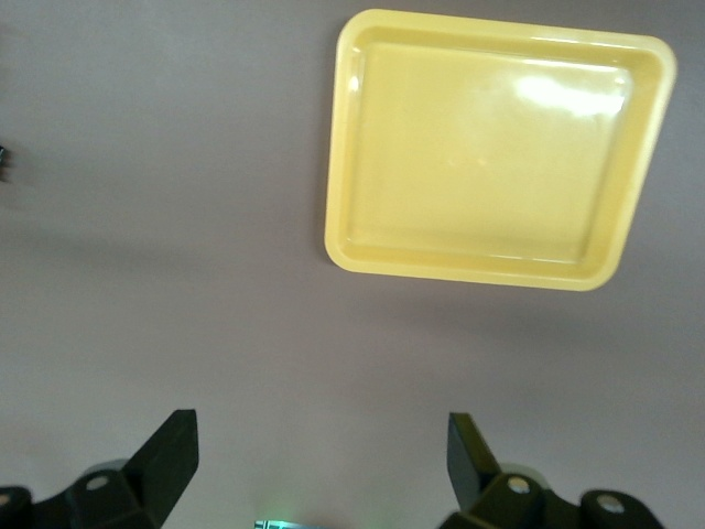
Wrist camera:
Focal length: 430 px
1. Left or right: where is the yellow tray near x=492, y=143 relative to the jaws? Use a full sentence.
To center on the yellow tray near x=492, y=143, the arm must translate right.
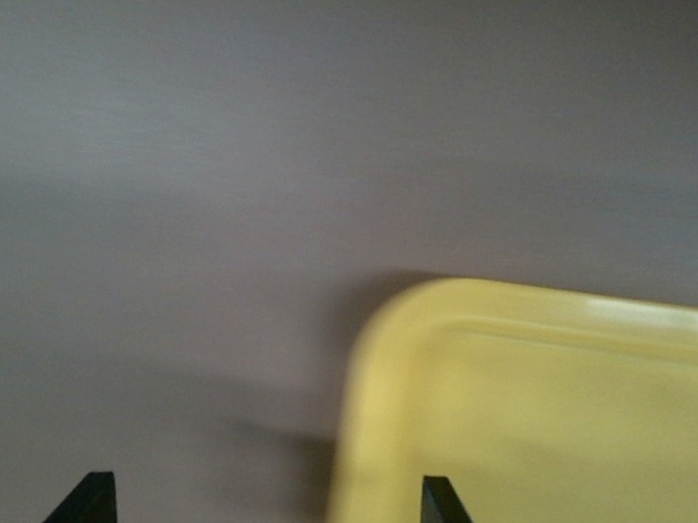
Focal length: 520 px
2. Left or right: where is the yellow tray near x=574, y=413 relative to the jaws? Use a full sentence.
To center on the yellow tray near x=574, y=413, the arm must translate right.
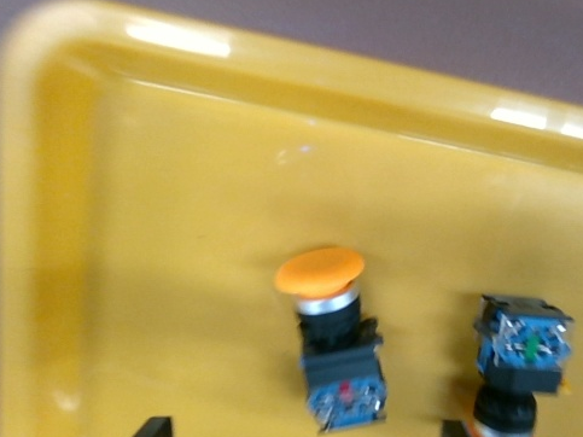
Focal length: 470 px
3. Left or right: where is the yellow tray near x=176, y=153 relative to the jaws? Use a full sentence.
To center on the yellow tray near x=176, y=153, the arm must translate left.
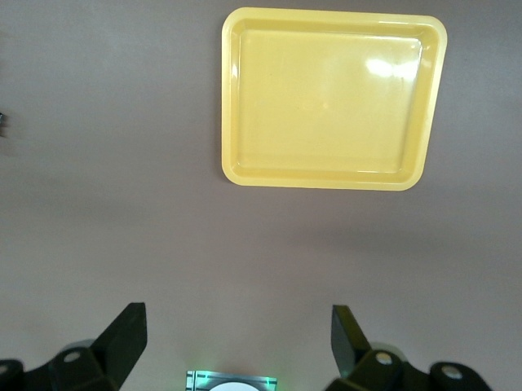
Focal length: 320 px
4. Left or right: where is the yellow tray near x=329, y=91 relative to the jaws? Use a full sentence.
To center on the yellow tray near x=329, y=91, the arm must translate right.
